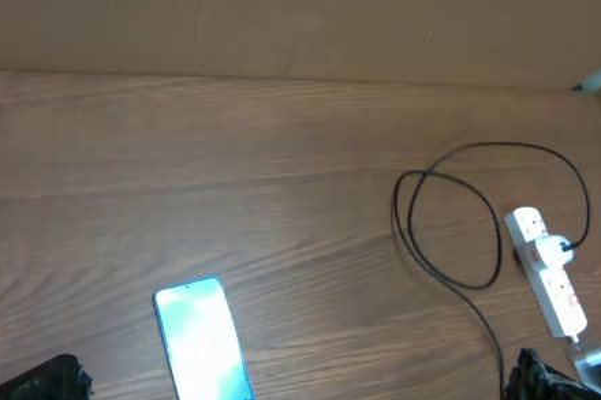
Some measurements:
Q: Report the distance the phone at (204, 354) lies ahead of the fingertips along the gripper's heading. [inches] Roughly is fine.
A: 12in
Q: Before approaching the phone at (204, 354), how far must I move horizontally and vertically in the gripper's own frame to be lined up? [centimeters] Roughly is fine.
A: Left 11cm / down 27cm
